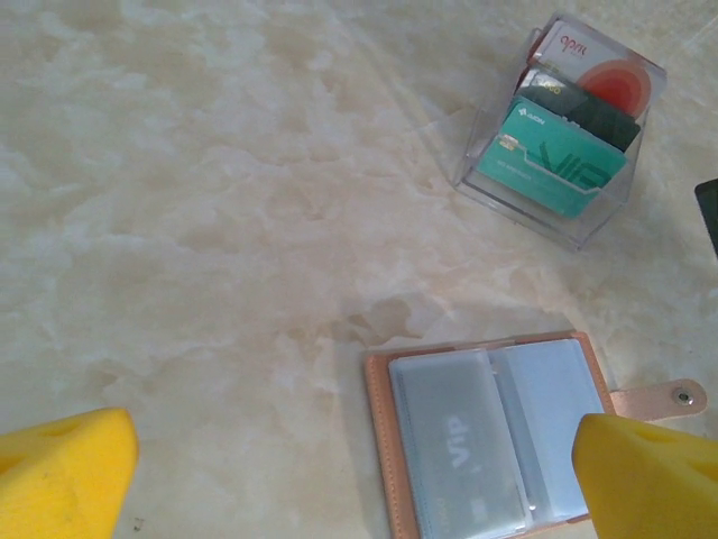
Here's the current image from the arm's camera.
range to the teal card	300 mm
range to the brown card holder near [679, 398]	273 mm
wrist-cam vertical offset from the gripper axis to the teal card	Up by 18 mm
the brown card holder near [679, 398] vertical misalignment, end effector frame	Down by 118 mm
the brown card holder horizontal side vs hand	Right
